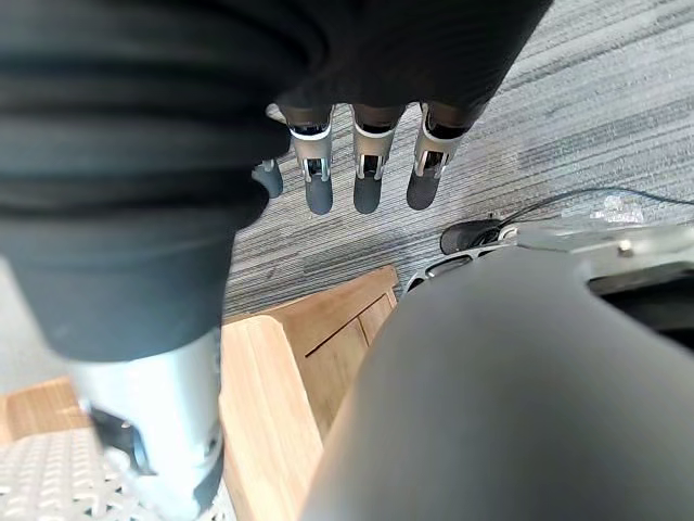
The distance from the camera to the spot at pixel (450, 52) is 70 mm.
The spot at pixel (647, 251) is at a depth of 126 mm.
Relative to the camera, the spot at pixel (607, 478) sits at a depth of 59 mm.
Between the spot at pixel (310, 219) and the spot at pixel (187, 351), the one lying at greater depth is the spot at pixel (310, 219).
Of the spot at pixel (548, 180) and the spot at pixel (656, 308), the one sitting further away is the spot at pixel (548, 180).
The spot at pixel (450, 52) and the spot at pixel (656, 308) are 116 mm apart.
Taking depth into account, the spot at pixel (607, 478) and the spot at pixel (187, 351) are 81 mm apart.
